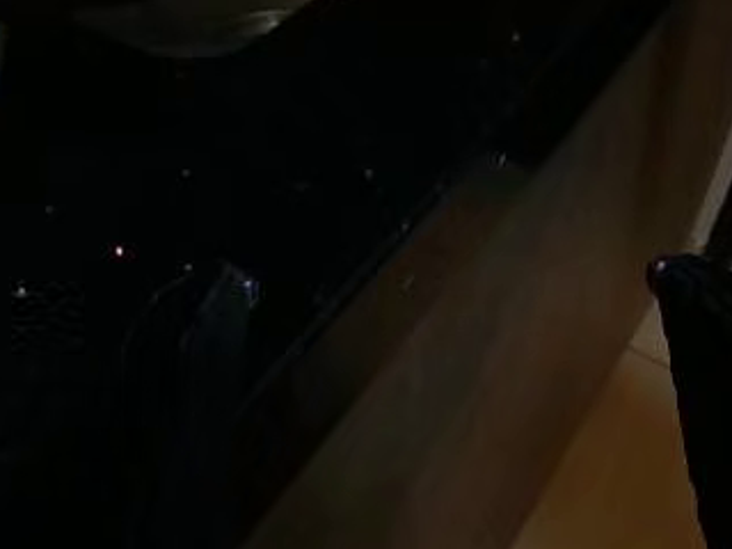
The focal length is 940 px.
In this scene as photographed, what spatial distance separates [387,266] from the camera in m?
0.18

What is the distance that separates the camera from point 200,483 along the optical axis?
8.7cm

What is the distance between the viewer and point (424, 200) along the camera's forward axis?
0.19 m

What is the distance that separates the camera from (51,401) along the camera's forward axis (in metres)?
0.15

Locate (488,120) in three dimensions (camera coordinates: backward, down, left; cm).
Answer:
(-20.8, -3.6, -2.8)

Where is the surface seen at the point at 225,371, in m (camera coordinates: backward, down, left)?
(-0.099, 0.010, 0.015)

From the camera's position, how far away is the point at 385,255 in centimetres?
18.2

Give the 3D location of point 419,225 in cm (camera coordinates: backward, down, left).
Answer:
(-19.0, -1.1, -1.1)

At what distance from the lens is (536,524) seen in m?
0.98

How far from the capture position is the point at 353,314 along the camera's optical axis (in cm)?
18.1

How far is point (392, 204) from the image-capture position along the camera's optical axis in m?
0.19

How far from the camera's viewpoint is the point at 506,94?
0.21m
